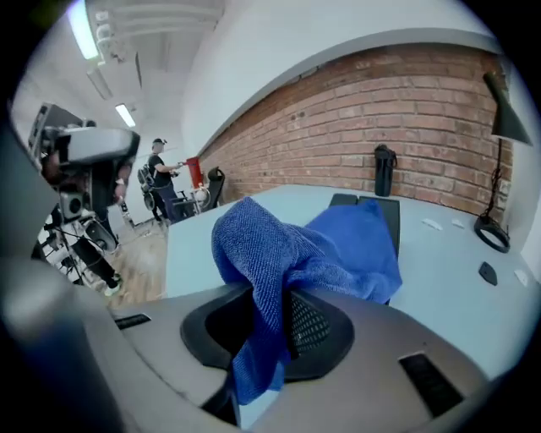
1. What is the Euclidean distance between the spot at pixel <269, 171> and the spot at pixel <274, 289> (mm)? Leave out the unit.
1066
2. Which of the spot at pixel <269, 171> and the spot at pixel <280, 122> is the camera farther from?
spot at pixel <269, 171>
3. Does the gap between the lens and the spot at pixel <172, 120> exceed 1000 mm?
Yes
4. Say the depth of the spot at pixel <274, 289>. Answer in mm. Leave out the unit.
84
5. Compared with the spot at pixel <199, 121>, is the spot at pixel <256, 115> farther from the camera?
No
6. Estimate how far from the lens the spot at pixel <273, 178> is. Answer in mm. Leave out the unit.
1051
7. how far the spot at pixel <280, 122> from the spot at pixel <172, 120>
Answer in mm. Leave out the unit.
4071
